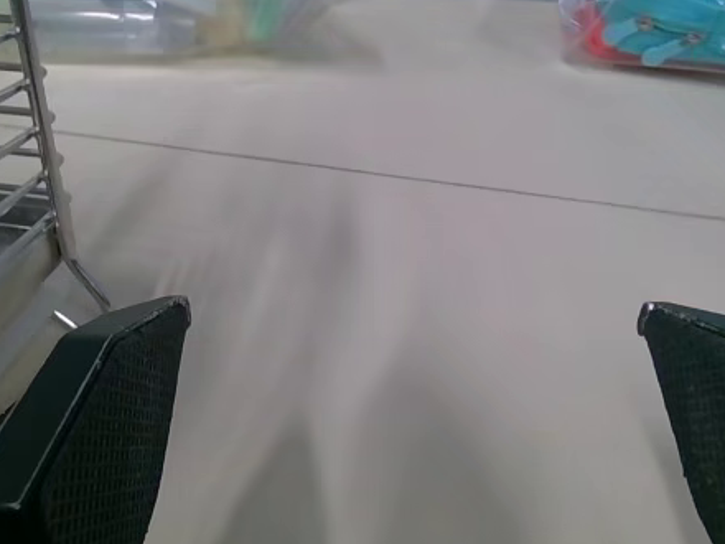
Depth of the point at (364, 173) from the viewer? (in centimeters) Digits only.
26.5

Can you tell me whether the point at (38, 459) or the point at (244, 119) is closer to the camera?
point at (38, 459)

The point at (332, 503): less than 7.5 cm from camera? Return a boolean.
False

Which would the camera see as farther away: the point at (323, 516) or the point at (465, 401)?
point at (465, 401)

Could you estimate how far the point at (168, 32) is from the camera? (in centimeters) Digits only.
35.7

